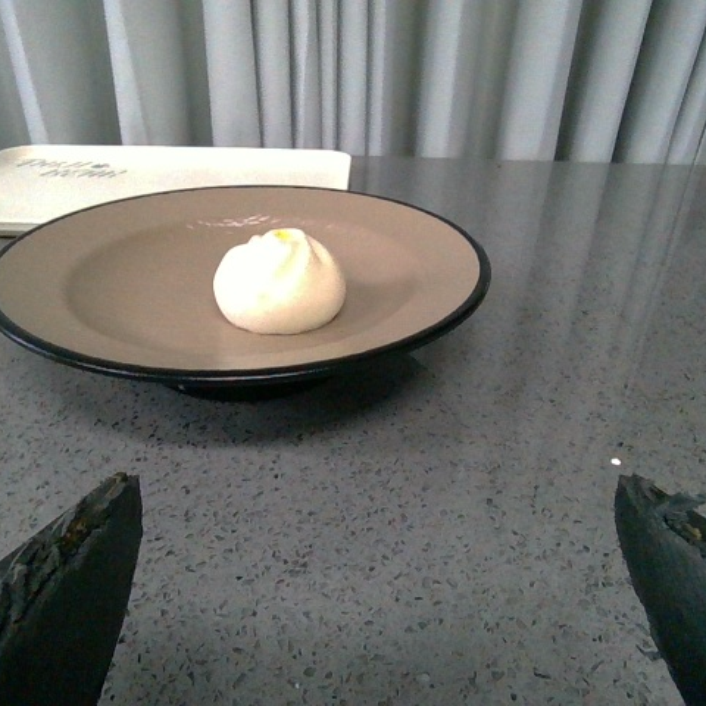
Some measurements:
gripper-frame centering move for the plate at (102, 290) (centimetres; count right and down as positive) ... [-11.1, 4.1]
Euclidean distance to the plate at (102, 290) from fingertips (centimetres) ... 21.7
